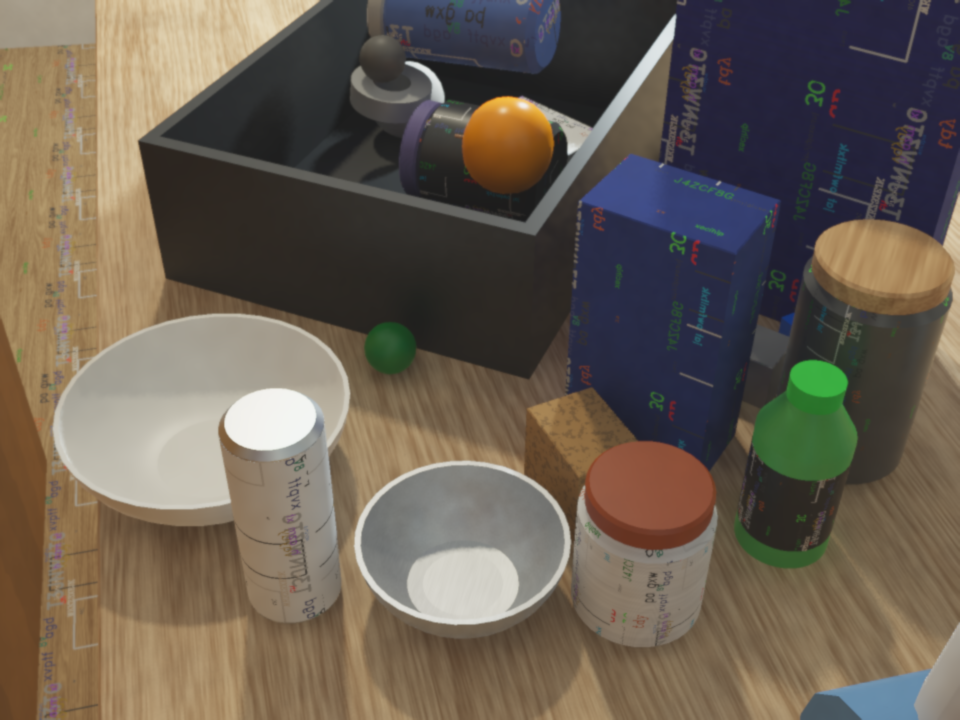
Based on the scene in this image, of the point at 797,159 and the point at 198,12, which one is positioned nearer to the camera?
the point at 797,159

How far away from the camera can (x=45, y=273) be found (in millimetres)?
2392

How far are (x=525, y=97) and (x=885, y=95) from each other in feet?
1.51

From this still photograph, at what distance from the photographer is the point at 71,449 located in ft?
2.35

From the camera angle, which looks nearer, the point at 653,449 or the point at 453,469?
the point at 653,449

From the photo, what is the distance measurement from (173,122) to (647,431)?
0.41 meters

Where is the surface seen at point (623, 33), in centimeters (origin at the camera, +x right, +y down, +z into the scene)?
(12.9, -29.3, 106.7)

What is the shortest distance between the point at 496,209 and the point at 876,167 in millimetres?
293

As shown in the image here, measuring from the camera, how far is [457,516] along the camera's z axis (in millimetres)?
707

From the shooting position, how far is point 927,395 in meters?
0.81

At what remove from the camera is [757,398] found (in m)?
0.80

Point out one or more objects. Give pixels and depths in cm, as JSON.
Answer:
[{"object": "ball", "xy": [390, 348], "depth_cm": 80.4}]

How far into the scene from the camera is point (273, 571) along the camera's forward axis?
0.63 meters

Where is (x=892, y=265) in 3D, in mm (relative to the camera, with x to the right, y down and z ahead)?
(233, -53, 672)

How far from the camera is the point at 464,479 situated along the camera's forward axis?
2.310ft

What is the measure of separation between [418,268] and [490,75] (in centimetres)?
40.8

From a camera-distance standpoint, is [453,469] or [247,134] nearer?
[453,469]

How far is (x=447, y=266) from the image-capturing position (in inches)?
31.19
